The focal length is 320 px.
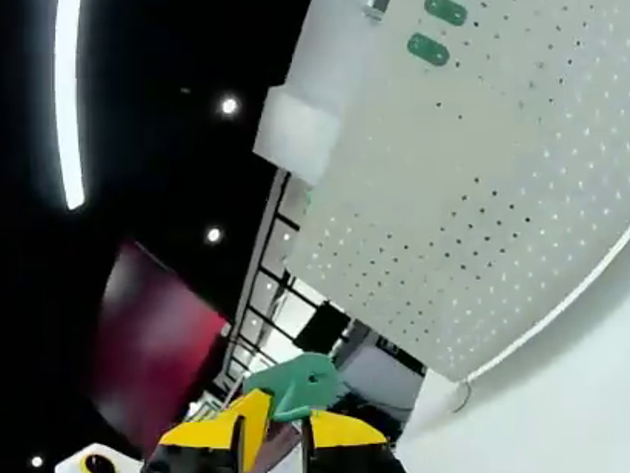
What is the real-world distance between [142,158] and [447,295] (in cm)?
287.2

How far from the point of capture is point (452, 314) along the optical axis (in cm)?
42.6

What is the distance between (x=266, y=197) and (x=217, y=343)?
377.3 centimetres

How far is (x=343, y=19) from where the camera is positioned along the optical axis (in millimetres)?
2390

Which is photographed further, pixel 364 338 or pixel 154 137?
pixel 154 137

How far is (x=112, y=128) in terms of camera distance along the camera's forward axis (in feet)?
7.019

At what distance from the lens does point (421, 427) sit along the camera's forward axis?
0.499 meters

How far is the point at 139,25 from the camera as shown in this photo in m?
1.786

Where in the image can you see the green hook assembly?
(298, 381)

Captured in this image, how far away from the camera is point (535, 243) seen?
0.323 metres

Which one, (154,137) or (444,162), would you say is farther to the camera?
(154,137)

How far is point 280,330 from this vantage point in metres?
5.431

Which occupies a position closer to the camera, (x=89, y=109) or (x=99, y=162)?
(x=89, y=109)

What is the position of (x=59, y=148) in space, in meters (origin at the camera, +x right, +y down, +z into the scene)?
(-1.290, -0.495, 1.248)

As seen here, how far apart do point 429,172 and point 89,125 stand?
8.343ft

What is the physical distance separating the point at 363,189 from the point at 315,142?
2.512m

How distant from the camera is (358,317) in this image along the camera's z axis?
0.518 meters

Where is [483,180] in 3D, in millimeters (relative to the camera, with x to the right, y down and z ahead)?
(189, -65, 326)
